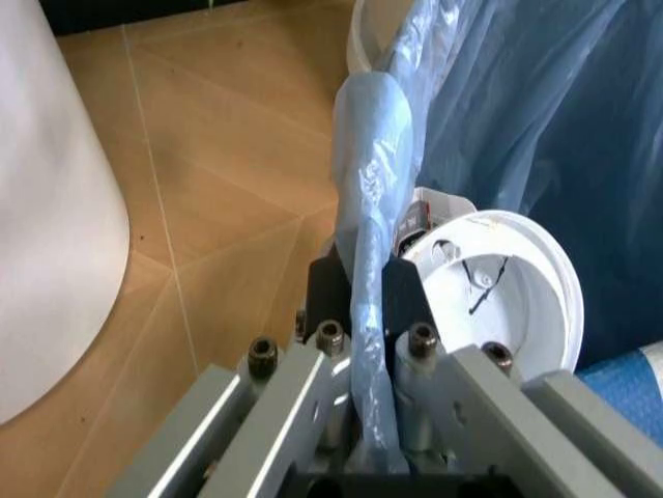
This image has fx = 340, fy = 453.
The range from the camera to the point at (386, 273) is 11.7 centimetres.
Along the camera's viewing axis, the point at (18, 311) is 32.7 centimetres out.
The estimated depth of the point at (150, 375) from the camera is 44.8 centimetres.
The scene depth at the point at (341, 267) is 11.7 centimetres.
